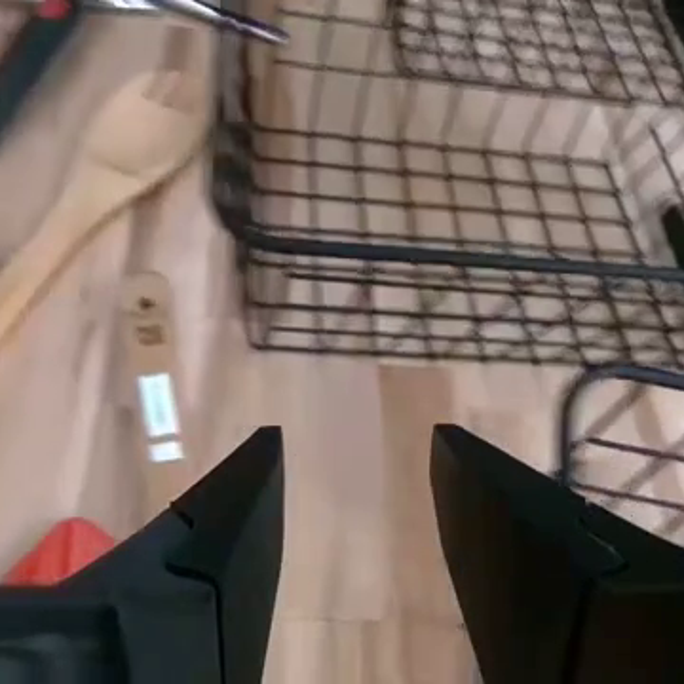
If the image is cropped to the columns between its right edge and the pale wooden slotted spatula at x=141, y=139's center, is the black handle at x=37, y=44's center inside the crop? Return JSON.
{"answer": "no"}
Suppose the image is cut down the middle and the two halves trade places. Would the pale wooden slotted spatula at x=141, y=139 then sit in the right-hand half? Return JSON.
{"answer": "yes"}
